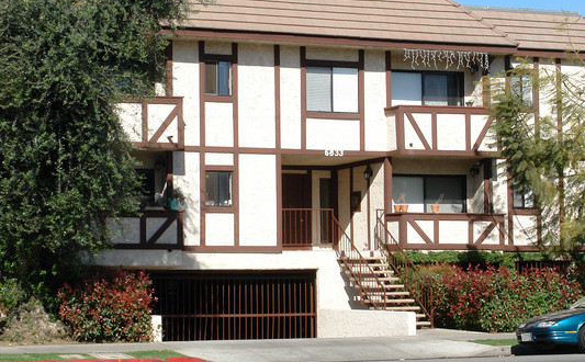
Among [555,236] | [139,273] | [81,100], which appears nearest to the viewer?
[81,100]

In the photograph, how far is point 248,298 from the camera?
29527 mm

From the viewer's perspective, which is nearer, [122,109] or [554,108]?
[122,109]

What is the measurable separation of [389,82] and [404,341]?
8.03 meters

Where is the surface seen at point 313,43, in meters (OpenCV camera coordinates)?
(0.53, -3.57, 28.39)

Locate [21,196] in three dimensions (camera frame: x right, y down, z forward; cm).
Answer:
(-529, 31, 2099)

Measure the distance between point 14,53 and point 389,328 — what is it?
11.4 metres

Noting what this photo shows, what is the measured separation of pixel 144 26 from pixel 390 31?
8852mm

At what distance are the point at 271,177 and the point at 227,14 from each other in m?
4.34

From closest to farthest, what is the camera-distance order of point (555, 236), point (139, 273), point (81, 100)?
point (81, 100), point (139, 273), point (555, 236)

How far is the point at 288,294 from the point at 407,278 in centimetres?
353

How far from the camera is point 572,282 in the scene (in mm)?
28162

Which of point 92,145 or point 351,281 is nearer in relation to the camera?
point 92,145

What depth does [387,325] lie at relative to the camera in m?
26.5

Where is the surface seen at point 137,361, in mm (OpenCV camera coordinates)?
(-2768, 3231, 19435)

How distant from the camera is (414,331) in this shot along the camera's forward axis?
84.9ft

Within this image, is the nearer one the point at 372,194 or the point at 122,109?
the point at 122,109

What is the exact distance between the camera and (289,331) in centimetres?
2963

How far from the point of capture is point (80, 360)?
62.8ft

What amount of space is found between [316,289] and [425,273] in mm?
3098

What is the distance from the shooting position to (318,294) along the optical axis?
95.5ft

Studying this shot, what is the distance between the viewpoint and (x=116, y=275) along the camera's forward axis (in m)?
24.2

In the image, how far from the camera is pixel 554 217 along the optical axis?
1180 inches
